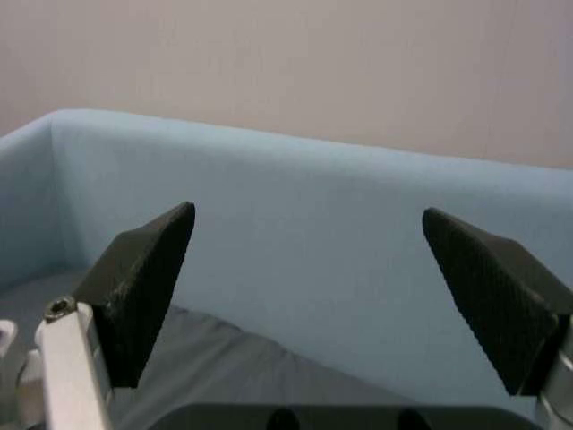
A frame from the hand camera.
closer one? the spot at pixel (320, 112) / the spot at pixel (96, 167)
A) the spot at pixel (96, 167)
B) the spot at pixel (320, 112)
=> B
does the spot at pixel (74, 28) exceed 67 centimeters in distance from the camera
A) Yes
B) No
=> A
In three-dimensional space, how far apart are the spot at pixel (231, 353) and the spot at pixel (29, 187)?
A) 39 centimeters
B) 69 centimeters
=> B
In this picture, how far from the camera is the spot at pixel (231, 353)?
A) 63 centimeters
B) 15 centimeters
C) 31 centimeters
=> A
